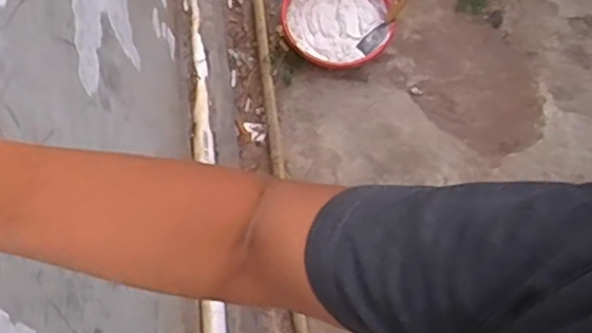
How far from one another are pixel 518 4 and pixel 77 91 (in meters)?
1.203

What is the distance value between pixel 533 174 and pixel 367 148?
0.378 m

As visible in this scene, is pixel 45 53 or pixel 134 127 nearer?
pixel 45 53

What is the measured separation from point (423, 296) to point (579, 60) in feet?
4.942

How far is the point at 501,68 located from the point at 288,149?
0.556 meters

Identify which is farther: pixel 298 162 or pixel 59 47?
pixel 298 162

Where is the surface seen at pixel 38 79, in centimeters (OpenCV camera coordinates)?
(-25.3, -8.5, 65.7)

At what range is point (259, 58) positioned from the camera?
156.1cm

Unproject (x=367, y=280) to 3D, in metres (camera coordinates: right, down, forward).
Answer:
(0.032, 0.051, 0.302)

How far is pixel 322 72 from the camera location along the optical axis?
1556mm

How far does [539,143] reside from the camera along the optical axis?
152.8 centimetres

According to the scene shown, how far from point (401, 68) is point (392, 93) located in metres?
0.071

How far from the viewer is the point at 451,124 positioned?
153.6 cm

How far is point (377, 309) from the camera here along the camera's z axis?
0.994ft

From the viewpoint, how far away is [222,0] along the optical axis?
1602mm

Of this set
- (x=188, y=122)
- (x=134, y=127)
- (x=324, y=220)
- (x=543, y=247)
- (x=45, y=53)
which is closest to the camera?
(x=543, y=247)

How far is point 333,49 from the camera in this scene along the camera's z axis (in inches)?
61.96

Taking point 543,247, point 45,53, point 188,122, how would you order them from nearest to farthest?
1. point 543,247
2. point 45,53
3. point 188,122

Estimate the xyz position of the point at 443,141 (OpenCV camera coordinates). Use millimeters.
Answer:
(338, -58, 1504)

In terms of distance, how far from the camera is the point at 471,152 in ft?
4.935

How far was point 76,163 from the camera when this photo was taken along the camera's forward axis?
316mm

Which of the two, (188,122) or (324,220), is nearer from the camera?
(324,220)

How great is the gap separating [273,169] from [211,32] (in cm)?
35.4
